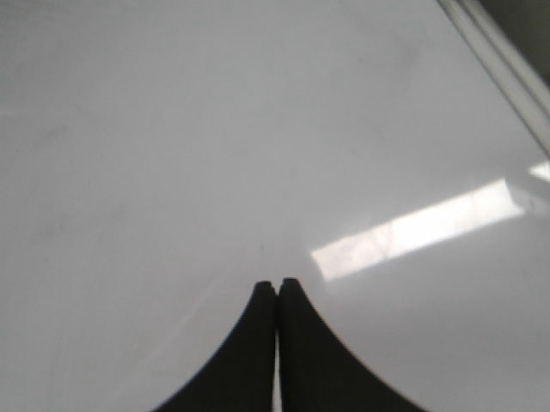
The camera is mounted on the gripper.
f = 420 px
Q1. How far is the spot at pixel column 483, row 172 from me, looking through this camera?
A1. 24.2 cm

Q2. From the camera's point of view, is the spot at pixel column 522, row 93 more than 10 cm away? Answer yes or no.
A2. Yes

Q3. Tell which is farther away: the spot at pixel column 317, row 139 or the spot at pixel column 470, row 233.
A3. The spot at pixel column 317, row 139

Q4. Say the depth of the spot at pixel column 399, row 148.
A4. 27.0 cm

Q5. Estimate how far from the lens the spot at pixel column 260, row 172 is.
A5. 30.5 cm

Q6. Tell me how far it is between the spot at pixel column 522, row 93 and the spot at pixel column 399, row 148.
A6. 8.0 cm

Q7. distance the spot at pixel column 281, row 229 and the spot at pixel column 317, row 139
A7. 7.2 cm

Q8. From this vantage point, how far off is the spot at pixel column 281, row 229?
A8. 27.4 cm

